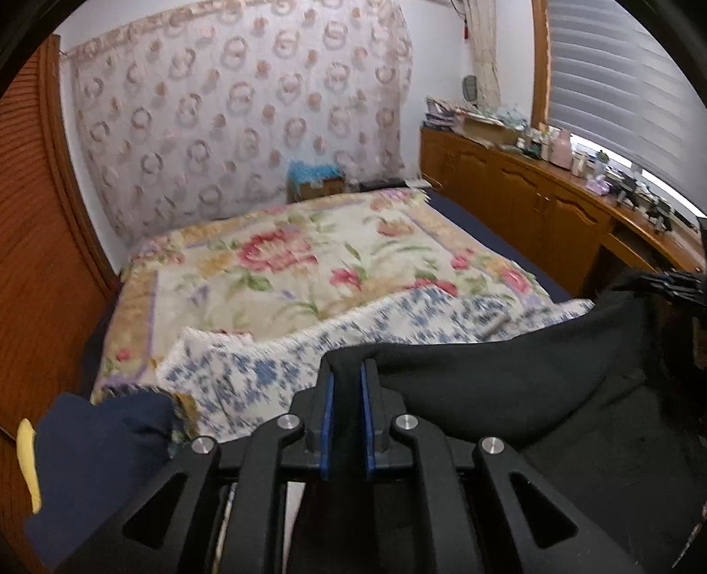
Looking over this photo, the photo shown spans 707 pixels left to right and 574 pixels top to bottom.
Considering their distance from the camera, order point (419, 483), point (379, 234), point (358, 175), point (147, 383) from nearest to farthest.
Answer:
point (419, 483)
point (147, 383)
point (379, 234)
point (358, 175)

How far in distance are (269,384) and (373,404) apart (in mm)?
439

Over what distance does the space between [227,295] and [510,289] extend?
33.17 inches

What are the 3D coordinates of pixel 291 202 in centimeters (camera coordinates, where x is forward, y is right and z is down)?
(178.8, -41.2, -57.1)

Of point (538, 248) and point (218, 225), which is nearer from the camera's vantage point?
point (218, 225)

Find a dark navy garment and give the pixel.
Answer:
[102,448]

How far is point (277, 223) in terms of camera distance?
1091 millimetres

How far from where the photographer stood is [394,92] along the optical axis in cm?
158.6

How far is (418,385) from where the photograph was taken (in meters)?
0.16

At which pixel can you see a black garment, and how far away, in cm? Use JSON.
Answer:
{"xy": [511, 380], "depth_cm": 15.9}

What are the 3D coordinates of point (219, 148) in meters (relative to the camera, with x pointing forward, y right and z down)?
(1.435, -0.823, -0.865)

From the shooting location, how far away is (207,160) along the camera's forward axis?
4.722 feet

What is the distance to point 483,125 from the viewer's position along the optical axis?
135.1cm

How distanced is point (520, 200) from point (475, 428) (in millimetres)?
1532

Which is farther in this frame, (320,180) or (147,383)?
(320,180)

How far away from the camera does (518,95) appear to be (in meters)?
1.32

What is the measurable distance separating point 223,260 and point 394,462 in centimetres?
97.2

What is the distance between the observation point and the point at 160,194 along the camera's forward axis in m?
1.41

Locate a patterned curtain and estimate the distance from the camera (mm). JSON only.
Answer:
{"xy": [243, 108], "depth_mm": 1352}

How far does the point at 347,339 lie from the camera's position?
1.972ft
